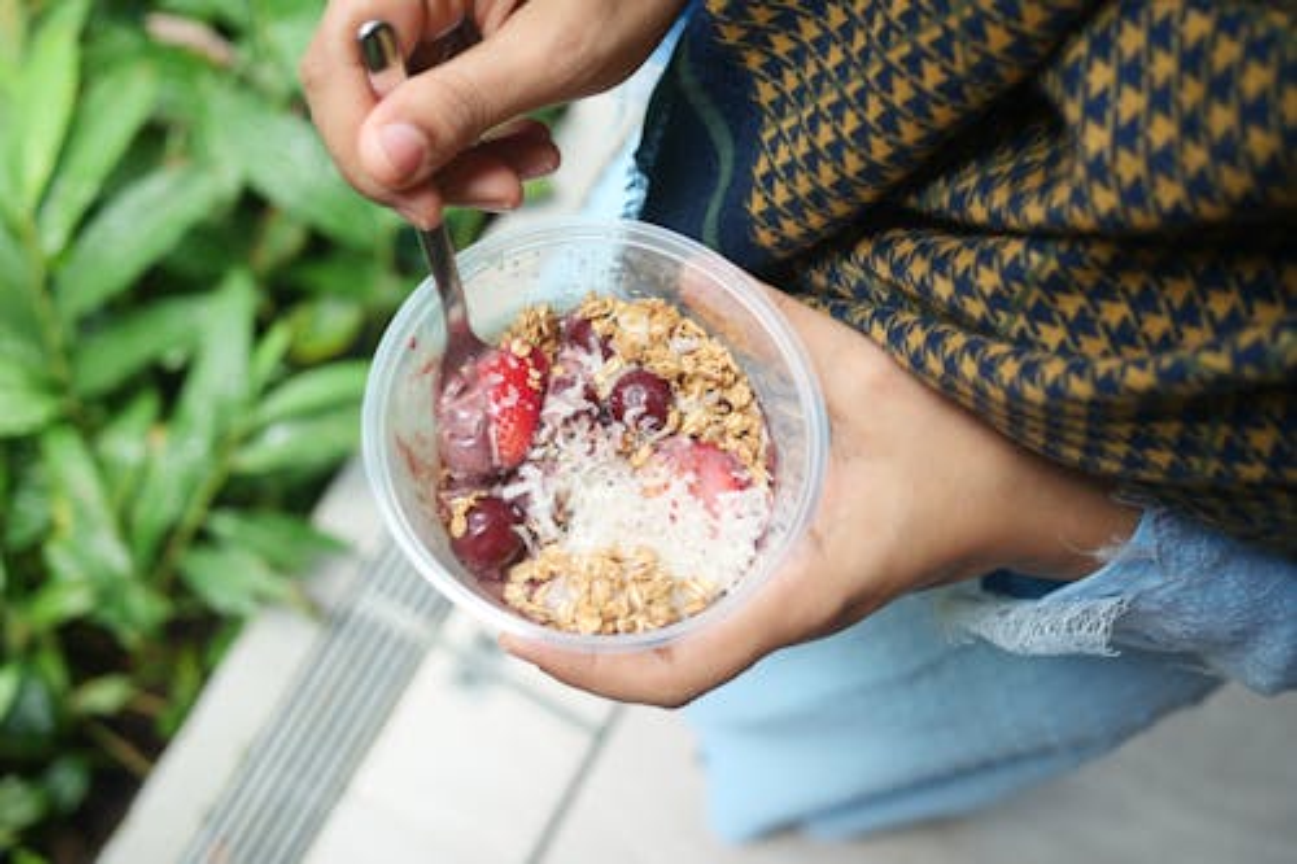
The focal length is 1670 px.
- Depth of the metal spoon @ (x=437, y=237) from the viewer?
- 0.423 m
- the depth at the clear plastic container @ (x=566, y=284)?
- 0.473 m
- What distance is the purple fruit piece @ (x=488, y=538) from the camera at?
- 0.424 m
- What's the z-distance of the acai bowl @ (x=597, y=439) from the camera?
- 0.439 m
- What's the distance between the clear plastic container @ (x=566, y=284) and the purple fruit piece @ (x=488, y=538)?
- 0.086 m
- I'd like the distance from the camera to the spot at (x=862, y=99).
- 0.384 m
